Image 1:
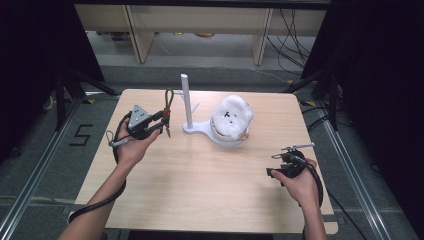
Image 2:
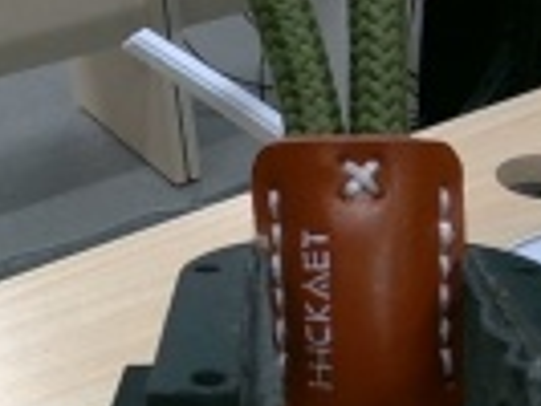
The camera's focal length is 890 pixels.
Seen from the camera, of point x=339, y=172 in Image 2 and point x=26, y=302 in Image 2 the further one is point x=26, y=302 in Image 2.
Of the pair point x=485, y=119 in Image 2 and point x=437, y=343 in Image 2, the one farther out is point x=485, y=119 in Image 2.
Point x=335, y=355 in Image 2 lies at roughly 9.3 cm from the camera.
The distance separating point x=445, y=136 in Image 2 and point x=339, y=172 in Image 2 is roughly 44.1 cm.
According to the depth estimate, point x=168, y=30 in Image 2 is 163.2 cm from the camera.
